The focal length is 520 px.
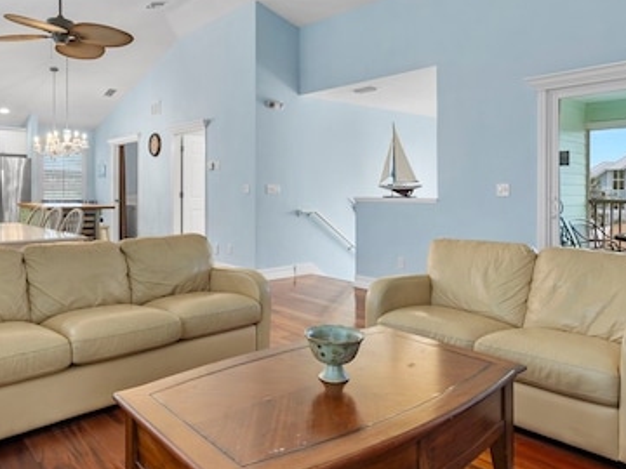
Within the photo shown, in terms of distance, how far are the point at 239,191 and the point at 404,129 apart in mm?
3321

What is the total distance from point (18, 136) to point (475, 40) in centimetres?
866

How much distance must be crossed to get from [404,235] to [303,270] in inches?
67.5

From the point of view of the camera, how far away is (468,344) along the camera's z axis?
265 centimetres

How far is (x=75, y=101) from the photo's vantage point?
29.2ft

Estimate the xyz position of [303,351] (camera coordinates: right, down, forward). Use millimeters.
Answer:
(-47, 482, 2175)

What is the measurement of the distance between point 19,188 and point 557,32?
9121 millimetres

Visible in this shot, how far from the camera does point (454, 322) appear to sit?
9.31 feet

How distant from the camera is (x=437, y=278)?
3.31 m

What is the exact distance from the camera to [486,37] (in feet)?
15.9

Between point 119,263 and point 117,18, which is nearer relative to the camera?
point 119,263

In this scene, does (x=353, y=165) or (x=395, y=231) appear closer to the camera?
(x=395, y=231)

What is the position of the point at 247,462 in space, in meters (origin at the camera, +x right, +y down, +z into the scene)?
(-0.16, 0.56, 1.29)

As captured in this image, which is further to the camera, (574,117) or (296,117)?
(296,117)

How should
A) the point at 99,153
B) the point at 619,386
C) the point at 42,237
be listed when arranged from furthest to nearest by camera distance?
the point at 99,153, the point at 42,237, the point at 619,386

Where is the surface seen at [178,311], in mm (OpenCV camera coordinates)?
(-772, 434, 2907)

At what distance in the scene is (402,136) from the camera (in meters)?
8.52

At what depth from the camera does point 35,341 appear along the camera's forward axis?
2.33m

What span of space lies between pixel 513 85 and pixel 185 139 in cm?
485

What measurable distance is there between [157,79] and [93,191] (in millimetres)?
3685

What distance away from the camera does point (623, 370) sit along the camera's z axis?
7.23 feet

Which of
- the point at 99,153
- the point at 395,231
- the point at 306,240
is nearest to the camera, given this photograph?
the point at 395,231

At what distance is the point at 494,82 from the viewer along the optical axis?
15.9 feet
